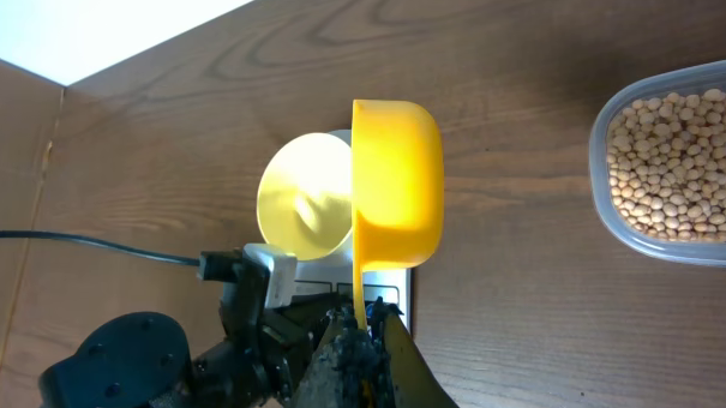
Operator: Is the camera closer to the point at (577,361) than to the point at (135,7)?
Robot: Yes.
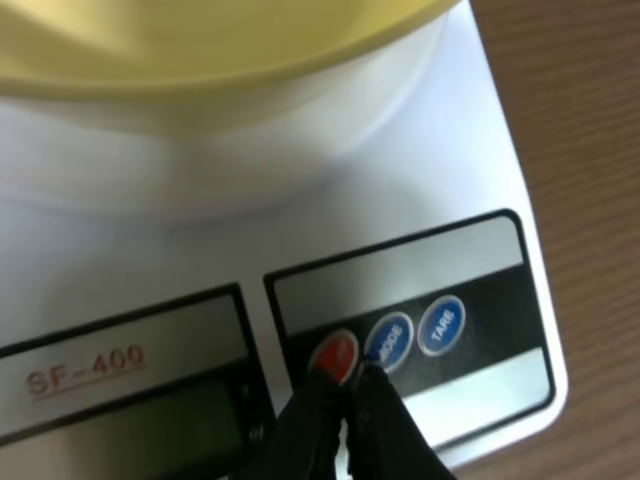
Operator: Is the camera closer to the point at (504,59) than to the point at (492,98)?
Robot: No.
